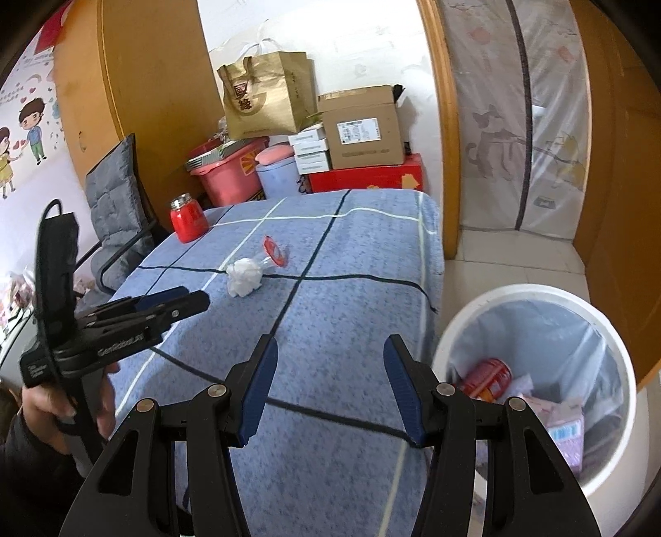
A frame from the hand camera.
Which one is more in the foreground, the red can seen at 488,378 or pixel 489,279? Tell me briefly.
That would be the red can seen at 488,378.
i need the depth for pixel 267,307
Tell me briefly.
That's 0.294 m.
